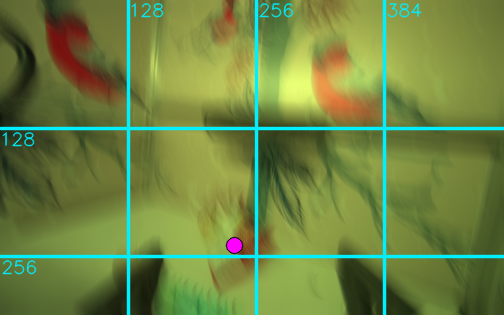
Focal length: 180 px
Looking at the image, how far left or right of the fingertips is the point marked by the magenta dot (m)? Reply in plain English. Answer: Just about 0.042 m to the left.
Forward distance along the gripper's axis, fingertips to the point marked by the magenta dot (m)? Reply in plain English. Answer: Roughly 0.267 m ahead of the tips.
